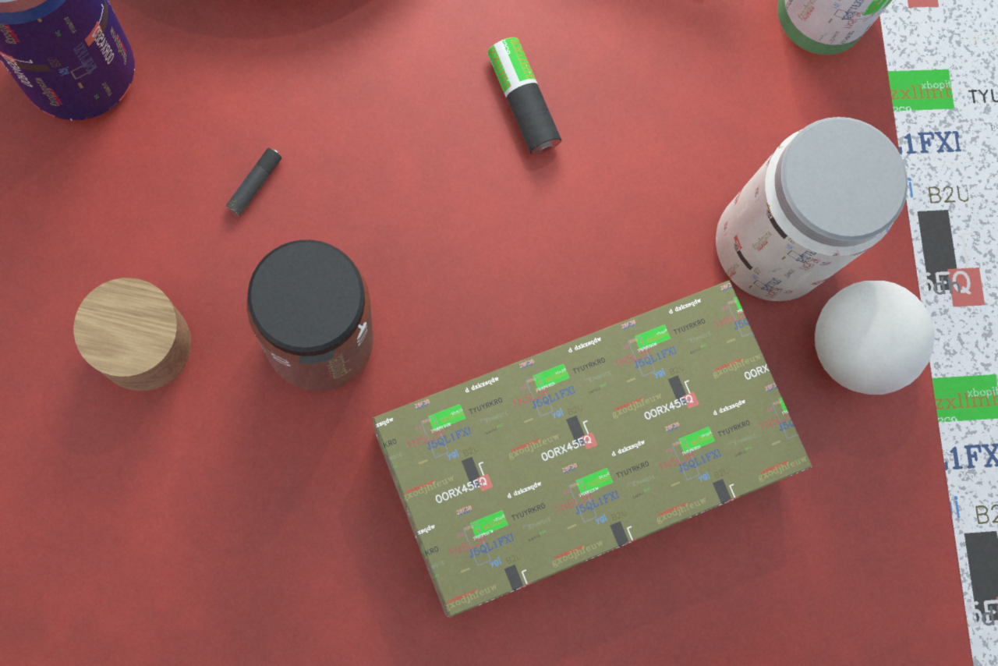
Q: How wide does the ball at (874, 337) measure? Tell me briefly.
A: I'd put it at 0.065 metres.
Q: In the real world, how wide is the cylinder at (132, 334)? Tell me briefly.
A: It's about 0.068 metres across.
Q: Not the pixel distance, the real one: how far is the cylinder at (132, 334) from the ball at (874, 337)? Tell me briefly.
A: Best guess: 0.408 metres.
